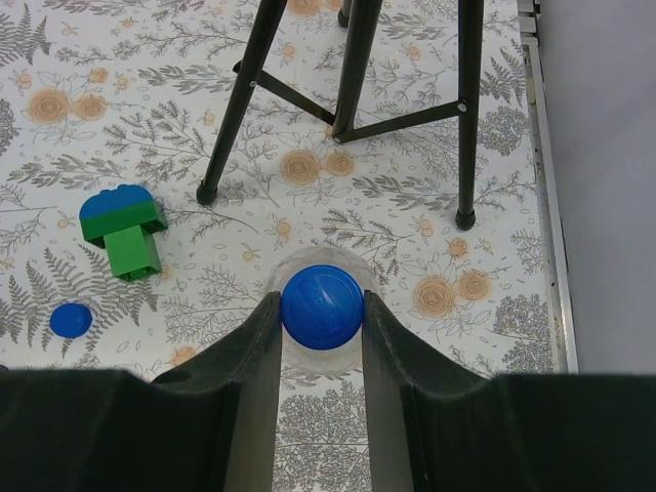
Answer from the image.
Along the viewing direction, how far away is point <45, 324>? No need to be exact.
About 0.35m
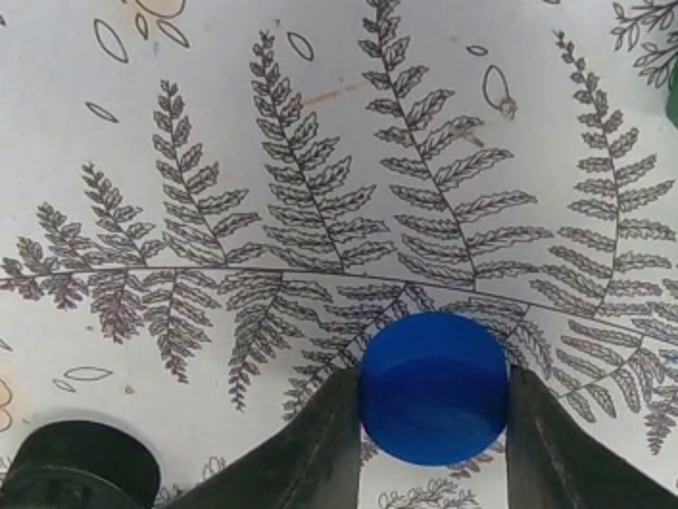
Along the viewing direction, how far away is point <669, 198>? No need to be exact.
About 0.13m
